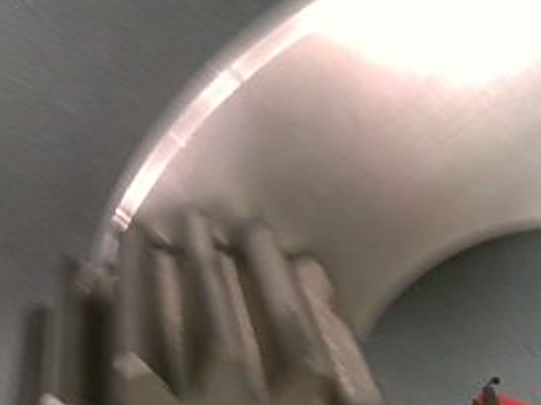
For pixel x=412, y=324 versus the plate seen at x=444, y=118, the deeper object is pixel x=412, y=324.
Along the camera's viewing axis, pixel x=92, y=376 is 89 mm out.
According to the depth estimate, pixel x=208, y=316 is 92 mm from the camera.
